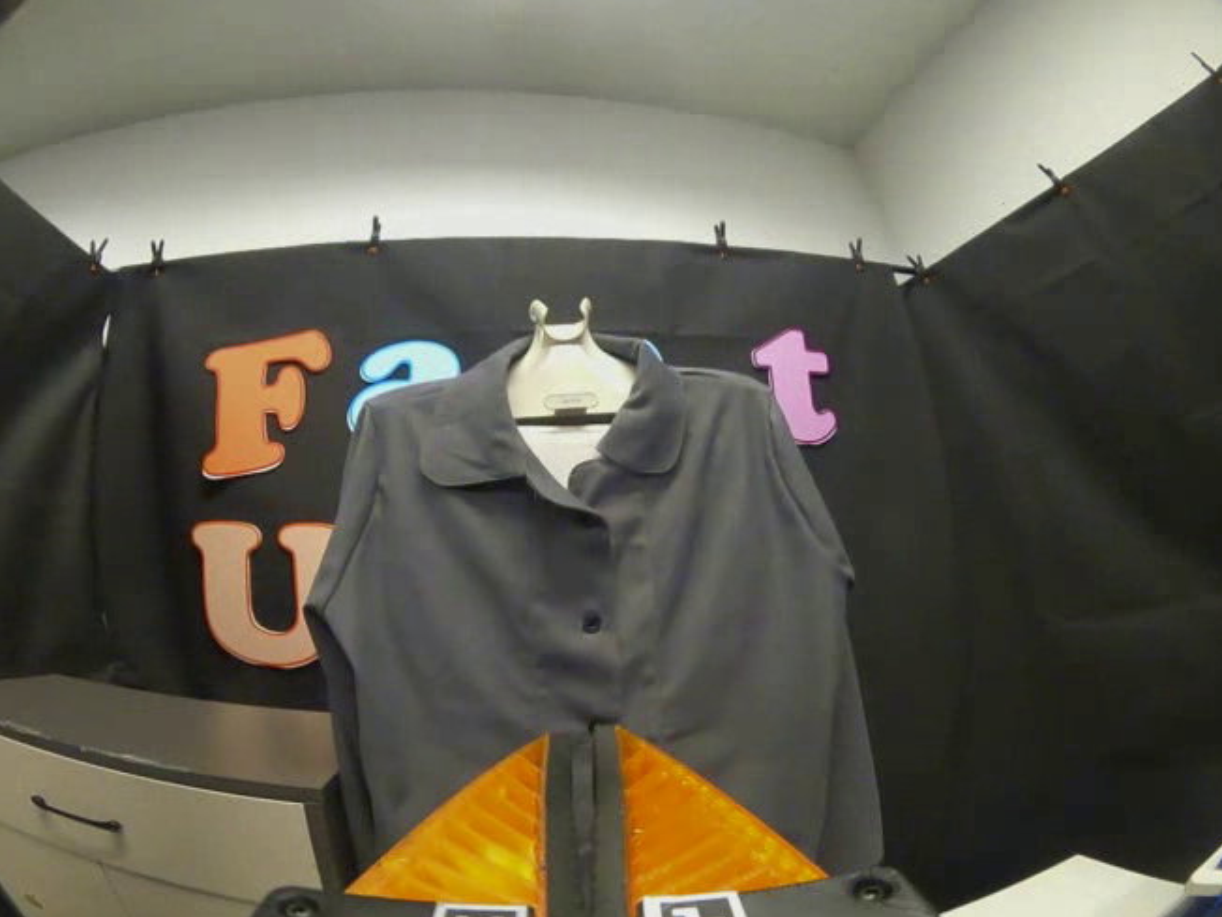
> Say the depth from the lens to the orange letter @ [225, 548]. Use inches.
44.7 inches
